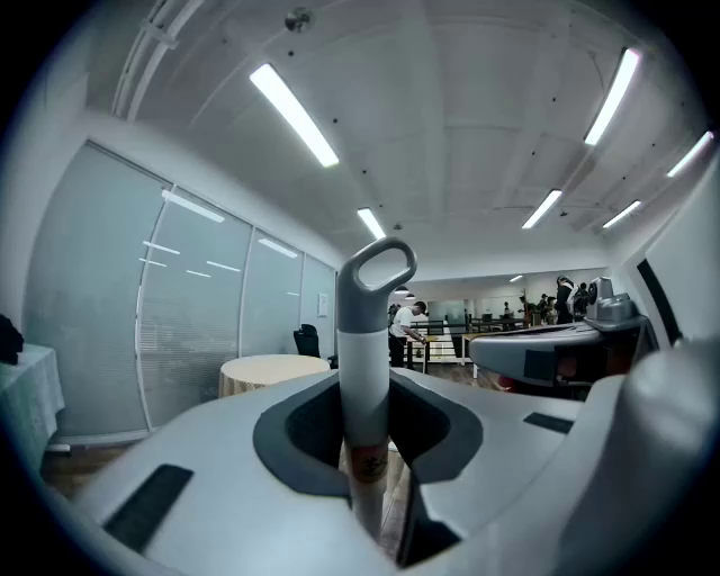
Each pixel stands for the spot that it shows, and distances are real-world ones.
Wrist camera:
A straight line from the spot at pixel <357, 142> to the spot at pixel <278, 264> would be 2.19 metres long.
The spot at pixel <208, 252> lies at a distance from the spot at pixel <358, 191> of about 2.68 metres.
Measured point to point, the spot at pixel <360, 172> and the spot at pixel <512, 257> are 4.09 metres apart.
In camera coordinates, the spot at pixel <208, 252> has a depth of 1.40 metres.
The spot at pixel <357, 142> sits 2.11 metres from the camera.
The spot at pixel <294, 135> has a depth from the camera of 1.80 metres.
The spot at pixel <358, 191> lies at roughly 3.05 metres from the camera.
Relative to the camera, the spot at pixel <360, 172> sits at a depth of 2.69 metres.
